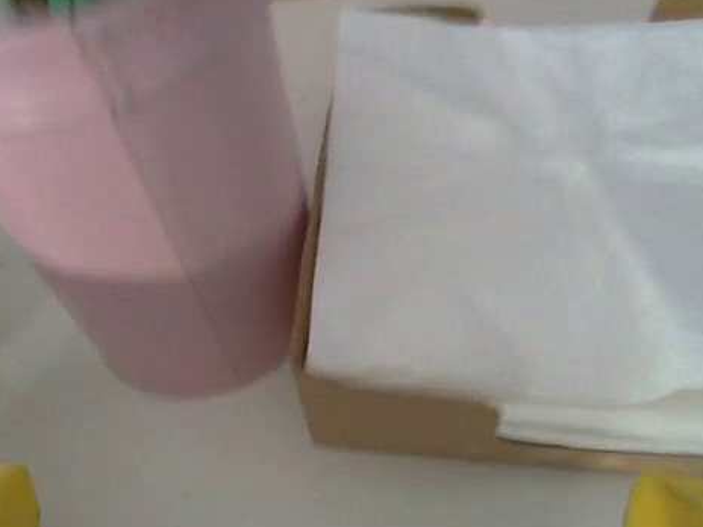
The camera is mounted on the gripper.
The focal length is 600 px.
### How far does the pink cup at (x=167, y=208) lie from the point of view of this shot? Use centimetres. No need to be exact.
16 cm

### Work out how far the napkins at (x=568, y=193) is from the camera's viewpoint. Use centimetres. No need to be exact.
23 cm

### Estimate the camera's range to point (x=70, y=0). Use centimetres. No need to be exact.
12 cm

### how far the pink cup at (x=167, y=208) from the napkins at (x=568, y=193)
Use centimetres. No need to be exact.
15 cm

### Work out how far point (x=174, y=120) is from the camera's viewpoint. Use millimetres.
141 mm

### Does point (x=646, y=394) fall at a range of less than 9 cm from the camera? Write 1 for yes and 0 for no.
0

